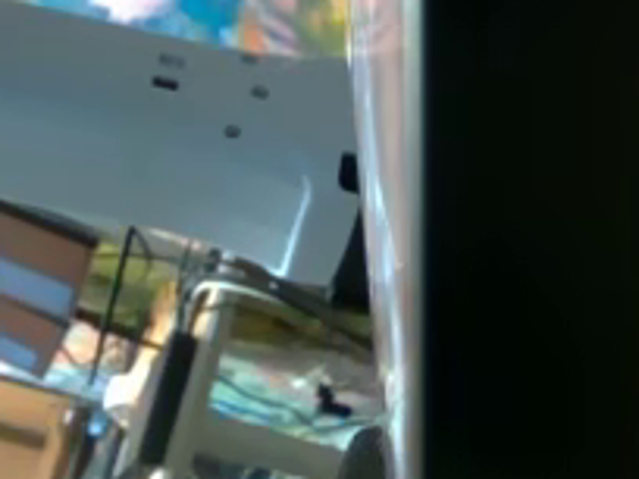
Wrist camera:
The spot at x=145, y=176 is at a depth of 31.6 cm.
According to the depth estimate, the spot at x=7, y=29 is 32.0 cm from the camera.
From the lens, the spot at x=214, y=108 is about 32.3 cm away.
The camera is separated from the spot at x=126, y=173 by 31.6 cm.
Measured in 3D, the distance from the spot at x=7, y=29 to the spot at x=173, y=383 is 134.5 cm.
